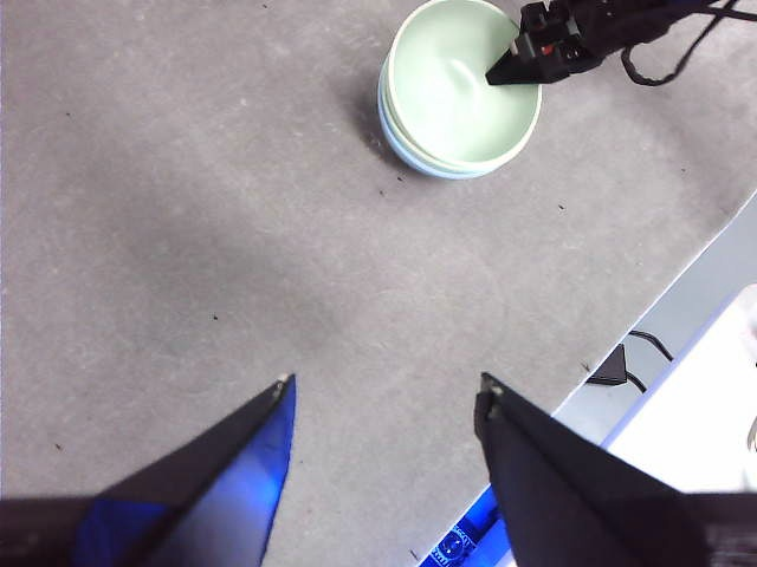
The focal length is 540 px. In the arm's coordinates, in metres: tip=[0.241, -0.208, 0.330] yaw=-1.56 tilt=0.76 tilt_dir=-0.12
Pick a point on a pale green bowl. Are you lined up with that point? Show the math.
Pale green bowl: at (471, 124)
Where the gripper would land if it went straight down: (340, 473)
Offset right in the picture ≈ 0.111 m
Offset up in the picture ≈ 0.304 m
Picture right, in the arm's axes = (cos(yaw), sin(yaw)) = (cos(-1.56), sin(-1.56)) = (0.011, -1.000)
Picture up, in the arm's axes = (-sin(yaw), cos(yaw)) = (1.000, 0.011)
Move = offset right × picture right + offset up × picture up = 0.111 × (0.011, -1.000) + 0.304 × (1.000, 0.011) = (0.305, -0.108) m
Target = tip + move = (0.241, -0.208) + (0.305, -0.108) = (0.546, -0.316) m
Distance to move = √(0.305² + (-0.108)²) = 0.324 m
Lined up (within 0.02 m)? 0.324 ≥ 0.02, so no
